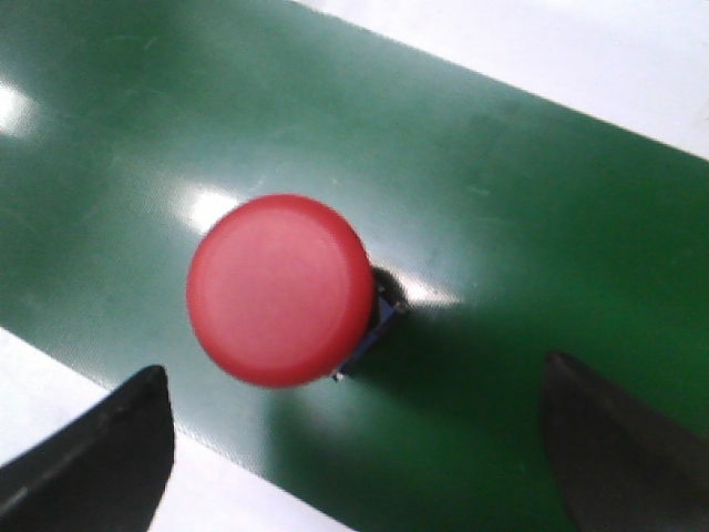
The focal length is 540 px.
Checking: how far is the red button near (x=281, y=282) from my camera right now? 3.4 inches
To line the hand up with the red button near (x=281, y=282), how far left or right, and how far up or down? 0.5 inches left, 1.4 inches up
